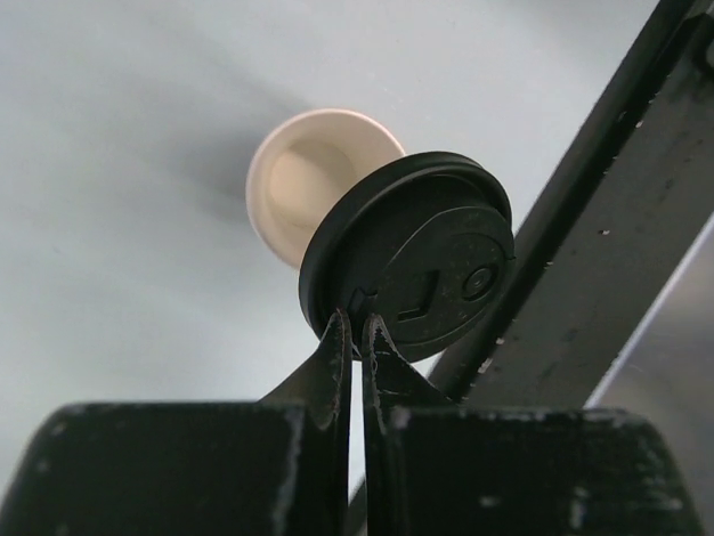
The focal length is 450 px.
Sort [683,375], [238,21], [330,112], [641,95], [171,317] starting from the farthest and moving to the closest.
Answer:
1. [683,375]
2. [641,95]
3. [171,317]
4. [238,21]
5. [330,112]

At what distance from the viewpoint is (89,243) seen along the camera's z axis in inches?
11.55

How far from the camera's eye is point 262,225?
0.229m

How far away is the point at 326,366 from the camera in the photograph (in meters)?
0.097

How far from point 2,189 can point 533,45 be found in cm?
37.2

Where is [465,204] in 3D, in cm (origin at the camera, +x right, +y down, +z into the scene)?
(3.6, -2.1, 14.7)

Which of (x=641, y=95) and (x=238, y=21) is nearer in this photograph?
(x=238, y=21)

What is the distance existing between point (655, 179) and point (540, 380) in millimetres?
198

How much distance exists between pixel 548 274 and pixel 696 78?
199 millimetres

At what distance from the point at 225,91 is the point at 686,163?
1.237 ft

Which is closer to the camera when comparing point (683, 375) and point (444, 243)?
point (444, 243)

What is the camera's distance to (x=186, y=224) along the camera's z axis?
30.3 cm

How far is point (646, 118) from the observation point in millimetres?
358

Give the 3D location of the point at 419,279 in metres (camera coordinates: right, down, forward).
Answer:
(0.021, 0.004, 0.153)

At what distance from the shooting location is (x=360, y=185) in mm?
143

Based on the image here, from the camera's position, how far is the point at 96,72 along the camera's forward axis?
0.272 metres

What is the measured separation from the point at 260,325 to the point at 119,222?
11.8 centimetres

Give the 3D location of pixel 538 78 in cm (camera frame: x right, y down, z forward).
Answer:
(13.8, -14.4, 33.4)

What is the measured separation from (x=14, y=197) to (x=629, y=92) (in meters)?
0.453

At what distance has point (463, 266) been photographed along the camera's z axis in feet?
0.527

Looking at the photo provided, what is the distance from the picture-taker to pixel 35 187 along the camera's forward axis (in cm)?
27.9

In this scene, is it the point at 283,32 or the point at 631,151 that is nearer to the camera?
the point at 283,32

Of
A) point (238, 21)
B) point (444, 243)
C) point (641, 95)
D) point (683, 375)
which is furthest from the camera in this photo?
point (683, 375)
